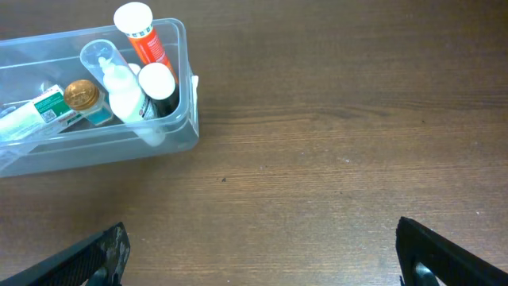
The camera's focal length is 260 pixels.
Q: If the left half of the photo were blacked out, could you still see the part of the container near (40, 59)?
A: No
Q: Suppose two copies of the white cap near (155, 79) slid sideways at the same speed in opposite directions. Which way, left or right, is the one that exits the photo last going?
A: Right
